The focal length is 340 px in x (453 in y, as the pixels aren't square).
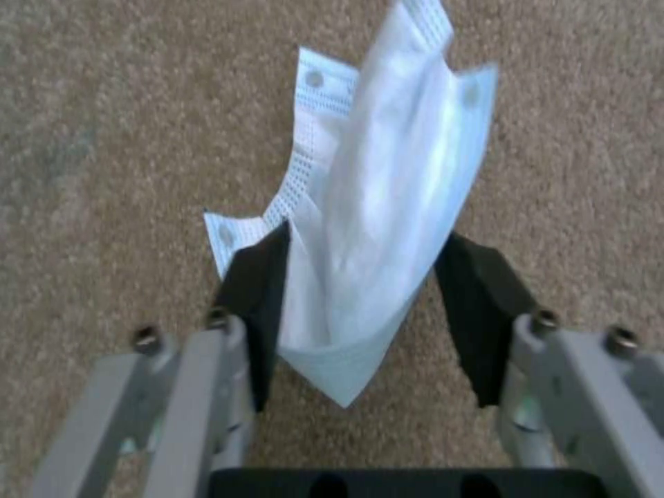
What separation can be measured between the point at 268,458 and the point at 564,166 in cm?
17.8

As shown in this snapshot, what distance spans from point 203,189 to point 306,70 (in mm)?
68

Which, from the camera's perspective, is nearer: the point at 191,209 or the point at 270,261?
the point at 270,261

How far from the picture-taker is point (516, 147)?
0.17m

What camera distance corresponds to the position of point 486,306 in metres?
0.09

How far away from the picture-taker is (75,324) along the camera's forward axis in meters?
0.16

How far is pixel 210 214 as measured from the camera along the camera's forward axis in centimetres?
16.4

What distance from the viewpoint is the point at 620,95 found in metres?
0.17

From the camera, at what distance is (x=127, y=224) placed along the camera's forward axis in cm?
16.7

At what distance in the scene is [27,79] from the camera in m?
0.18

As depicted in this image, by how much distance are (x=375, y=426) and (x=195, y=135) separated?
139 mm

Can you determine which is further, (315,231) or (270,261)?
(315,231)

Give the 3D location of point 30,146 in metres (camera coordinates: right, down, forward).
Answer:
(-0.156, -0.039, 0.174)

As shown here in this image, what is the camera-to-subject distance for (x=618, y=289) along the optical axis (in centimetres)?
15.7

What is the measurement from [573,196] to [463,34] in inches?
3.29

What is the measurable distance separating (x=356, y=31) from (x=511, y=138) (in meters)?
0.09

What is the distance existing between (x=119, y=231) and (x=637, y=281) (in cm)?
25.1

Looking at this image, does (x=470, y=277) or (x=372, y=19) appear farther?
(x=372, y=19)

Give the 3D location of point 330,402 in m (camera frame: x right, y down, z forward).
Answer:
(-0.001, 0.053, 0.154)

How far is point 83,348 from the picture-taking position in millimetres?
158

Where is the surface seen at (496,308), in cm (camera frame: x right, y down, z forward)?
(4.3, 1.2, 8.7)
